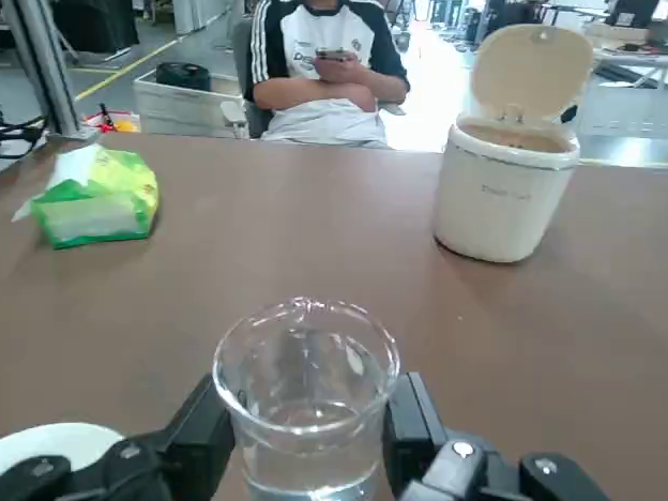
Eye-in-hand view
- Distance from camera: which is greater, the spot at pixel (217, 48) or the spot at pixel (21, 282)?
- The spot at pixel (217, 48) is farther.
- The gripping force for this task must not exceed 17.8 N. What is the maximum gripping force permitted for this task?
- The maximum permitted gripping force is 17.8 N.
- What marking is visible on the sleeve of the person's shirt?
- The dark sleeve bears white stripes.
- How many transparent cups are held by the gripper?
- One cup.
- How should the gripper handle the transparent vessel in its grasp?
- It should keep the vessel upright and move it slowly with a gentle grip, so that the liquid does not spill.
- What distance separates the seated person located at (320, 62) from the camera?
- 45.5 inches from the camera.
